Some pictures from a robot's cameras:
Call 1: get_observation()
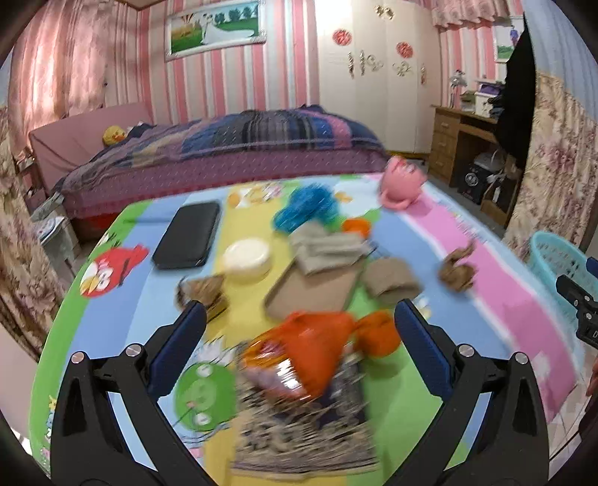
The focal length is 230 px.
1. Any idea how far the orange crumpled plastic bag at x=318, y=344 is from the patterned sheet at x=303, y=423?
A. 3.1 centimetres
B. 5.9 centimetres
B.
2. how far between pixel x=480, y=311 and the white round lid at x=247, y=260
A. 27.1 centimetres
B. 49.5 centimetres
A.
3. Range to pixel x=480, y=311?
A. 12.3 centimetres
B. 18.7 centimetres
B.
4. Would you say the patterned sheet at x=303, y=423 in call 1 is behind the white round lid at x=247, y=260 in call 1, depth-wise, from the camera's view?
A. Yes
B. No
B.
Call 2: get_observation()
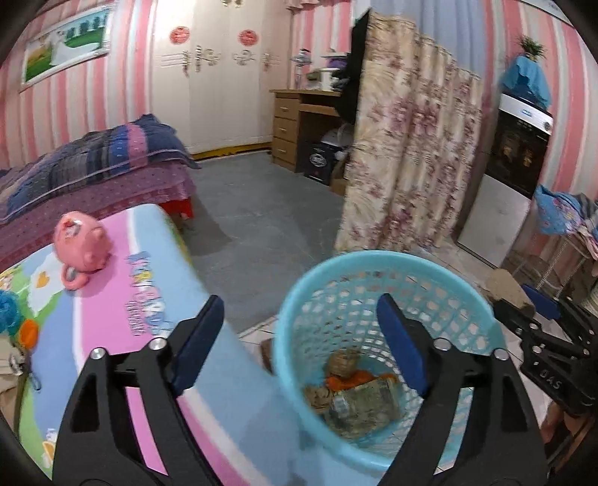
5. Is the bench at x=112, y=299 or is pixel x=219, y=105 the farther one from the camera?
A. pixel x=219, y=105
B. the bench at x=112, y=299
A.
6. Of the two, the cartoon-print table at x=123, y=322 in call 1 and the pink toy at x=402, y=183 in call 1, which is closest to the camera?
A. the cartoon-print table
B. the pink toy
A.
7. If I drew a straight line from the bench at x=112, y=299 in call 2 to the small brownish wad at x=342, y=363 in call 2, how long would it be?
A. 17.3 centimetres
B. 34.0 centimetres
B.
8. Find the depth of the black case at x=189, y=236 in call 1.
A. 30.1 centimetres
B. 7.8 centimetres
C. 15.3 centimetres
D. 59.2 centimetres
A.
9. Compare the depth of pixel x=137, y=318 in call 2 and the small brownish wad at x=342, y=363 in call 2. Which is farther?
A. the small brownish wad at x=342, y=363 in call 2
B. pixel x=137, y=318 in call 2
A.
